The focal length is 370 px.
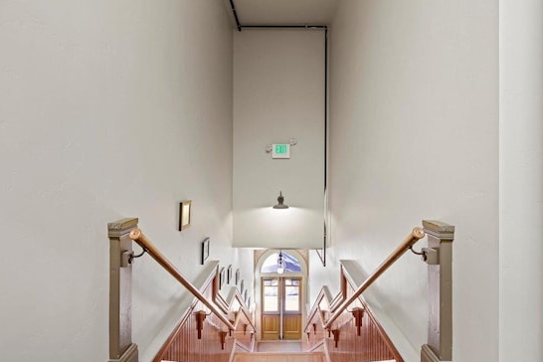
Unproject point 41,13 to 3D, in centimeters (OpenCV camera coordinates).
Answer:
(-69, -50, 114)

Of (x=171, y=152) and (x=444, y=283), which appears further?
(x=171, y=152)

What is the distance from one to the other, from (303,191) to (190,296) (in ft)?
9.31

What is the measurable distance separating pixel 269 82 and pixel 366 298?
3.52m

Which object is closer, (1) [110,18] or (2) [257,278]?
(1) [110,18]

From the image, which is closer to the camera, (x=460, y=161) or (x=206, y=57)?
(x=460, y=161)

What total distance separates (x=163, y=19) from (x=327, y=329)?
3616mm

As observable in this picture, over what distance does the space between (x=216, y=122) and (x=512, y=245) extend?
3.31 m

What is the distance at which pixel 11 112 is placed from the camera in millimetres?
1025

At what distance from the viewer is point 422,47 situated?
1764 mm

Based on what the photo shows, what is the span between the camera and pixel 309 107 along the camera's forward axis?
17.5ft

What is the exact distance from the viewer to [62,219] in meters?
1.25

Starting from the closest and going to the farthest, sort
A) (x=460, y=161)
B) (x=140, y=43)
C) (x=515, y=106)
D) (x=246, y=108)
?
(x=515, y=106), (x=460, y=161), (x=140, y=43), (x=246, y=108)

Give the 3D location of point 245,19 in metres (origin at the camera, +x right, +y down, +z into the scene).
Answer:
(-0.35, -2.18, 5.06)

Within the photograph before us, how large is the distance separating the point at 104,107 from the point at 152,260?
0.96 meters

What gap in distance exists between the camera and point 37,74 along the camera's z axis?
1.13 m

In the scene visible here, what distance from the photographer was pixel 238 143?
17.6 feet

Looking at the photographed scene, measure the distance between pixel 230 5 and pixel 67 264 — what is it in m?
4.09

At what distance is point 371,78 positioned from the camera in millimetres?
2785

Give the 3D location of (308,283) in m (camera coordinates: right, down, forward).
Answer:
(0.97, 2.66, 9.67)

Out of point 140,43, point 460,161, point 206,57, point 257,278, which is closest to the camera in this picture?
point 460,161

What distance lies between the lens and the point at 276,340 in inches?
393

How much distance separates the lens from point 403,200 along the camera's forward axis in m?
2.04
